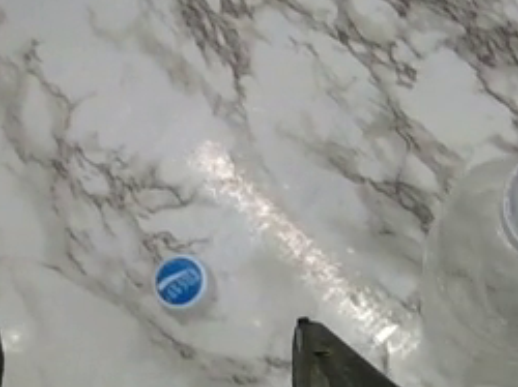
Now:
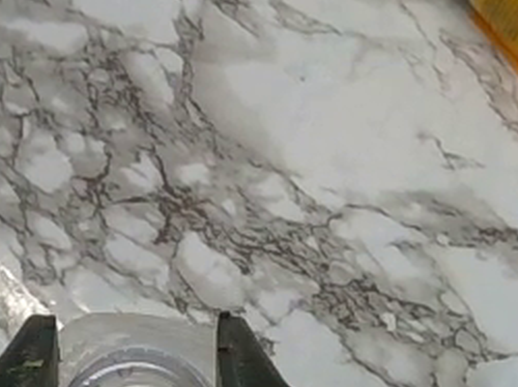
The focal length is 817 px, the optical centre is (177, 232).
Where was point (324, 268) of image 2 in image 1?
[472, 15]
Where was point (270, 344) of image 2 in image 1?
[413, 73]
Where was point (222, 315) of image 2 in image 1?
[375, 47]
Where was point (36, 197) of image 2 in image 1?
out of view
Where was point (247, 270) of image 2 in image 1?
[404, 13]
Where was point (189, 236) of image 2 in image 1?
out of view
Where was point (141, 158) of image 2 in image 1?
out of view
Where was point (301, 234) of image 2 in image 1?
out of view
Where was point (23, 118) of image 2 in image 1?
out of view
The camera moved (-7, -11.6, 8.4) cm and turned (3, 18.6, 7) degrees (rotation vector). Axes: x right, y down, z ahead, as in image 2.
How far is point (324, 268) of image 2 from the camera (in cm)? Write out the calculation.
Match in image 1: (472, 15)
Lens distortion: small
Corrected for the turn = (472, 15) rotated by (-3, -18.6, -7) degrees = (170, 55)
Shift in y = 55 − 268 = -213 px
Pixels from centre = 55 − 232 = -177 px
Depth = (focal length × move down − pixels from centre × move ahead) ÷ shift = (817 × (-11.6) − (-177) × 8.4) ÷ (-213) = (-9477.2 − (-1486.8)) ÷ (-213) = -7990.4 ÷ (-213) = 37.5 cm
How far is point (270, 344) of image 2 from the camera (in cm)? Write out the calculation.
Match in image 1: (413, 73)
Lens distortion: small
Corrected for the turn = (413, 73) rotated by (-3, -18.6, -7) degrees = (124, 112)
Shift in y = 112 − 344 = -232 px
Pixels from centre = 112 − 232 = -120 px
Depth = (focal length × move down − pixels from centre × move ahead) ÷ shift = (817 × (-11.6) − (-120) × 8.4) ÷ (-232) = (-9477.2 − (-1008)) ÷ (-232) = -8469.2 ÷ (-232) = 36.5 cm
